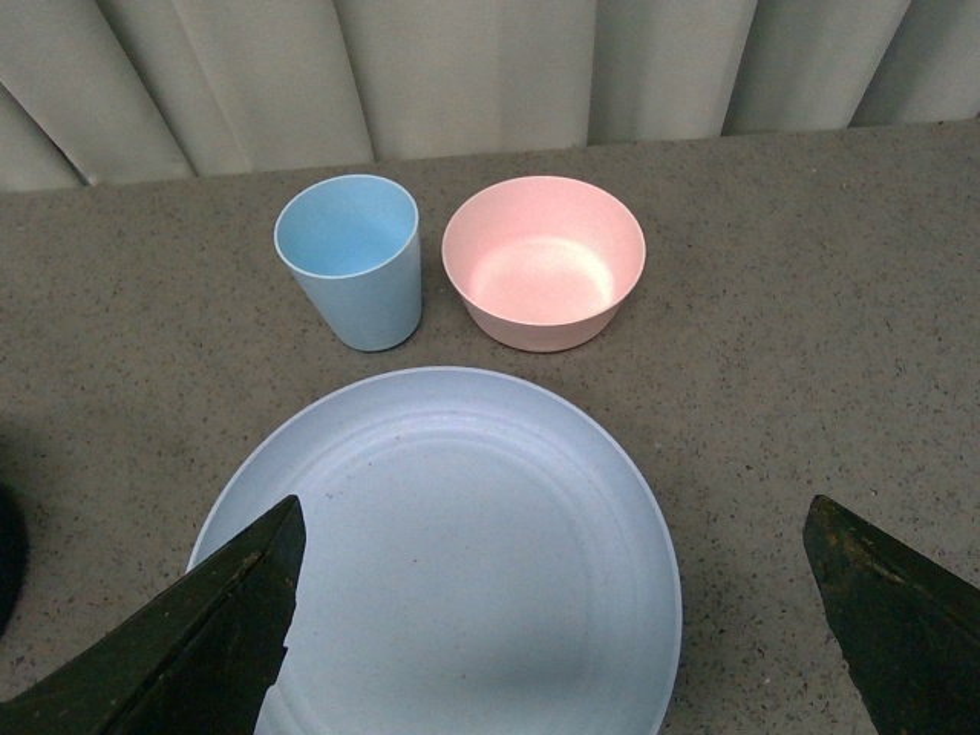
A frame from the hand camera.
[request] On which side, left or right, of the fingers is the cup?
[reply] Left.
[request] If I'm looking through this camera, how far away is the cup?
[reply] 0.355 m.
